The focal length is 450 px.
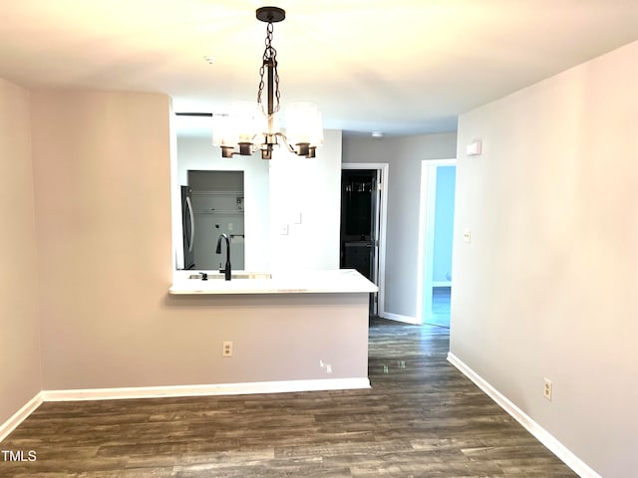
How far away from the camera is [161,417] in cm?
307

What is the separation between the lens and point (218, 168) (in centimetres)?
570

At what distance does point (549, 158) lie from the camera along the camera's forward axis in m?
2.76

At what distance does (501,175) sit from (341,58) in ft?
5.36

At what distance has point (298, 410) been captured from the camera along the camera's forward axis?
3.20 metres

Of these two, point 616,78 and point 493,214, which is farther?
point 493,214

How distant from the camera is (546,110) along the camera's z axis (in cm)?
279

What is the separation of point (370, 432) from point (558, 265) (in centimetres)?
157

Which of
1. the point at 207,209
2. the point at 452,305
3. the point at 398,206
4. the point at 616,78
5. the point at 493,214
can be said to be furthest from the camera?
the point at 207,209

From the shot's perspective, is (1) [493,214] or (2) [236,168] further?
(2) [236,168]

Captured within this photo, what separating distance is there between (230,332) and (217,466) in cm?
110

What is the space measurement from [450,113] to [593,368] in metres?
2.36

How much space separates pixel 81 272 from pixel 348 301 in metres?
2.01

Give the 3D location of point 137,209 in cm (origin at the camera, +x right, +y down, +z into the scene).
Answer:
(-133, -22, 327)

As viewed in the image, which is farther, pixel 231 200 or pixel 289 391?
pixel 231 200

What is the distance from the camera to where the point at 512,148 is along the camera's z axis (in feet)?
10.4

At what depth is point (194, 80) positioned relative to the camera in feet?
9.22

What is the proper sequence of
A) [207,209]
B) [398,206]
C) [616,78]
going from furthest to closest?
1. [207,209]
2. [398,206]
3. [616,78]

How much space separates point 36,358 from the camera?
323cm

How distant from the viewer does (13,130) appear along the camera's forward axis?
293cm

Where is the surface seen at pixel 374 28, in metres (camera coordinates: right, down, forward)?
(0.24, -0.91, 1.93)

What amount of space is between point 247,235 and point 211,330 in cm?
251

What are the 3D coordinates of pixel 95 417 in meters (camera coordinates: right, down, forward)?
(-1.53, 1.23, 3.06)
